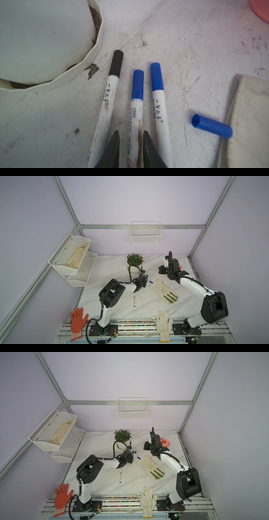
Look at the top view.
**Question:** I'm about to grab the loose blue pen cap @ 212,126. How wide is it? Reply in plain English.
**Answer:** The real-world width of the loose blue pen cap @ 212,126 is close to 13mm.

**Question:** Find the depth of the loose blue pen cap @ 212,126. Reply in plain English.
**Answer:** Looking through the camera, the loose blue pen cap @ 212,126 is about 97mm away.

